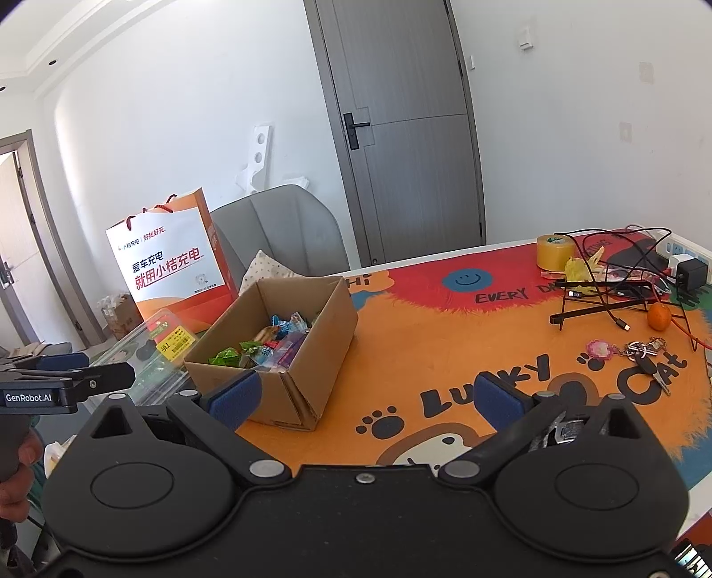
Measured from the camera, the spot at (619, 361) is 13.2 in away.
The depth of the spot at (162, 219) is 20.3 in.
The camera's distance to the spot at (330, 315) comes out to 16.5 in.
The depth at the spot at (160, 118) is 66.2 in.
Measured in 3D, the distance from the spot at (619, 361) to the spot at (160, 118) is 98.8 in.
